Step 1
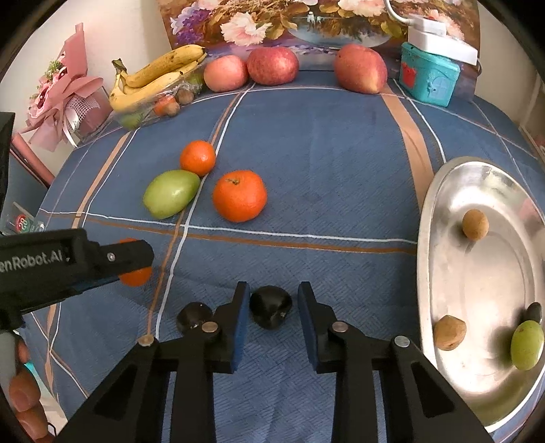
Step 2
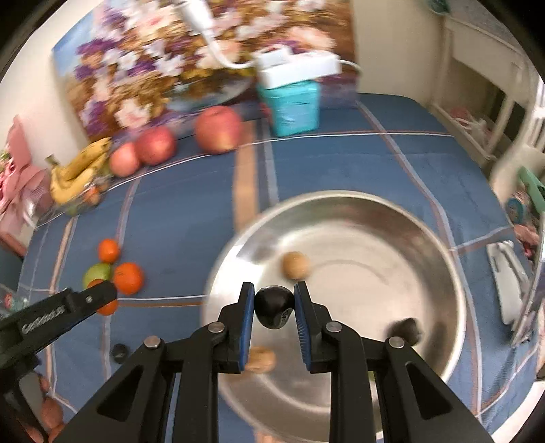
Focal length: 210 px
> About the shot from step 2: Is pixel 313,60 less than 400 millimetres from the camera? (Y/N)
Y
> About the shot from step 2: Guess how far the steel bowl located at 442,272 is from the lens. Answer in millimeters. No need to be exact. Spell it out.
one hundred forty-six millimetres
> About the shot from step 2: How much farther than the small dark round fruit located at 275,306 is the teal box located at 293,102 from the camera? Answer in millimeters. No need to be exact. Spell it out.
one hundred forty-one millimetres
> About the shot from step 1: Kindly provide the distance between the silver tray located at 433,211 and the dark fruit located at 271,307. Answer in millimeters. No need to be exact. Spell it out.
one hundred sixteen millimetres
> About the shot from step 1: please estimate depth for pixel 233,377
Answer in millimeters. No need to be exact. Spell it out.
one hundred eleven millimetres
